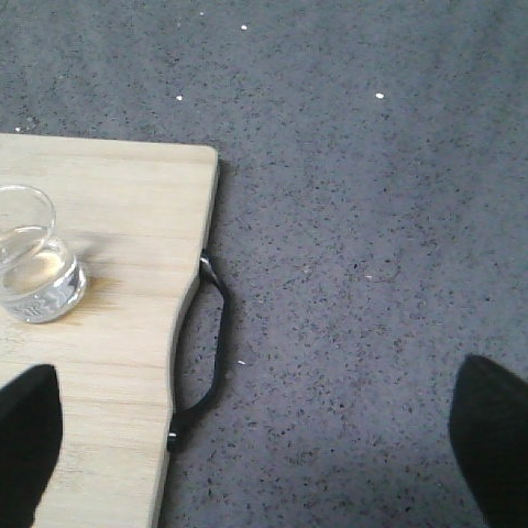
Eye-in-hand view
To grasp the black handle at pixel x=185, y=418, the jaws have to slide left.
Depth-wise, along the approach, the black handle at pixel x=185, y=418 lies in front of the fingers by 4.8 inches.
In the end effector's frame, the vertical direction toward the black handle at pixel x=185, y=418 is down.
